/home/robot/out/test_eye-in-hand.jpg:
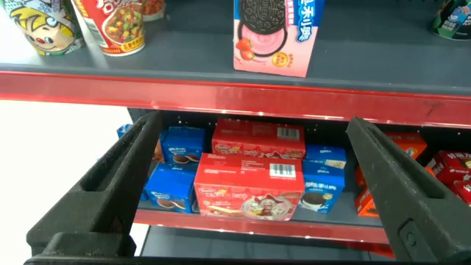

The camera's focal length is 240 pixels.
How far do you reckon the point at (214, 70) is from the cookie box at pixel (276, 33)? approximately 3.7 inches
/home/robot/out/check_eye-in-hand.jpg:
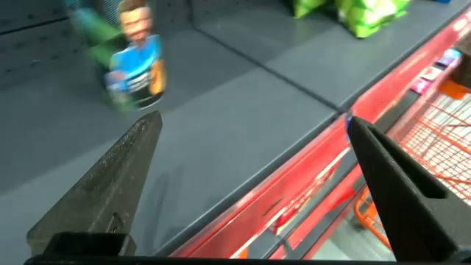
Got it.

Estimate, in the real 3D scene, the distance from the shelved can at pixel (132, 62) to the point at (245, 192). approximately 6.4 inches
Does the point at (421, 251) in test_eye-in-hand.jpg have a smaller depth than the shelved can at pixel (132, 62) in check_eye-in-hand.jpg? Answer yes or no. yes
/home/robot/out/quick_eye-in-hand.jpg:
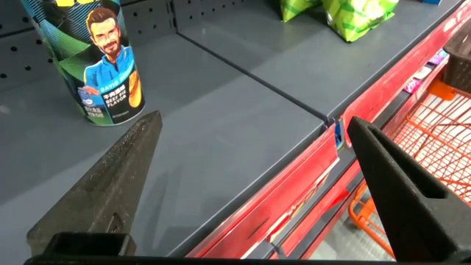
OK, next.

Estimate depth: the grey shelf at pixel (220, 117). approximately 10.3 inches
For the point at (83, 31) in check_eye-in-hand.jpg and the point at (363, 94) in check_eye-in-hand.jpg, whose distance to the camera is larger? the point at (363, 94) in check_eye-in-hand.jpg
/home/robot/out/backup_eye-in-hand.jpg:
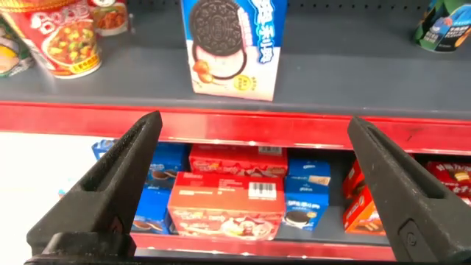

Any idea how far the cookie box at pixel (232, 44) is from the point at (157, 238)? approximately 20.7 inches
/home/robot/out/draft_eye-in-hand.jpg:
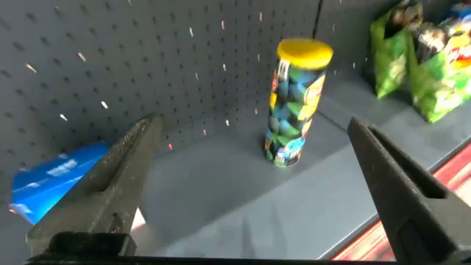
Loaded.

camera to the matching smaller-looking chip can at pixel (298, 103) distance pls approximately 13.7 inches
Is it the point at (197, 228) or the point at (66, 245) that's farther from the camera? the point at (197, 228)
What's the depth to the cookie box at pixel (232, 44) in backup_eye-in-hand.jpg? approximately 9.6 inches
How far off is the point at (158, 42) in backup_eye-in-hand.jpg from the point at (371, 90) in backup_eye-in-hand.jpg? approximately 12.5 inches
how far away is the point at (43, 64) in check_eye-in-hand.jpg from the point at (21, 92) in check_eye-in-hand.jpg approximately 1.6 inches
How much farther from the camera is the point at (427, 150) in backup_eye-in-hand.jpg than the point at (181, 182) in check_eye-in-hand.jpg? 2.6 inches
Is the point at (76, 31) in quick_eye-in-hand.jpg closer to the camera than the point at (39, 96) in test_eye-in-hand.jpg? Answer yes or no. yes
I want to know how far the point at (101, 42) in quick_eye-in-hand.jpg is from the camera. approximately 7.8 inches
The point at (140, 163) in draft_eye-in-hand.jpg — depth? approximately 3.9 inches
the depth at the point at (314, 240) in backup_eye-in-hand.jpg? approximately 23.2 inches
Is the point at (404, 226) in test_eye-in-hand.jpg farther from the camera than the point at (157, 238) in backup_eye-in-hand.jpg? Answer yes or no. no
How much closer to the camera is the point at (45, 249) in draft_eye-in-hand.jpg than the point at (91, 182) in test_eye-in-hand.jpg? 0.8 inches
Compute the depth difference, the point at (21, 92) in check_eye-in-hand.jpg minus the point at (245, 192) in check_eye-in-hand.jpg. approximately 3.2 inches
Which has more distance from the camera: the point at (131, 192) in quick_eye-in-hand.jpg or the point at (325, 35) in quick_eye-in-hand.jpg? the point at (325, 35) in quick_eye-in-hand.jpg
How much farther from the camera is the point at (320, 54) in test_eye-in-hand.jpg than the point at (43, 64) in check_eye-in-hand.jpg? 2.6 inches
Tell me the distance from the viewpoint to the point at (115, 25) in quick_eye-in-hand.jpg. approximately 7.9 inches
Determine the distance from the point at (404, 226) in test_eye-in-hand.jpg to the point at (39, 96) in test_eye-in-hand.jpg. approximately 17.4 inches
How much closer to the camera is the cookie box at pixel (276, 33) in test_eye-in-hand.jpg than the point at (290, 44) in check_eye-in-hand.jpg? 3.7 inches
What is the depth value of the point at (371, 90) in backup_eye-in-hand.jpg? approximately 11.4 inches
